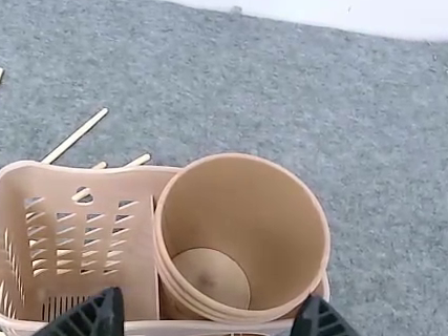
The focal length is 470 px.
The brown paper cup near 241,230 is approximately 0.07 m in width.
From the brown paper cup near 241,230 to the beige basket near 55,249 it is 0.11 m.
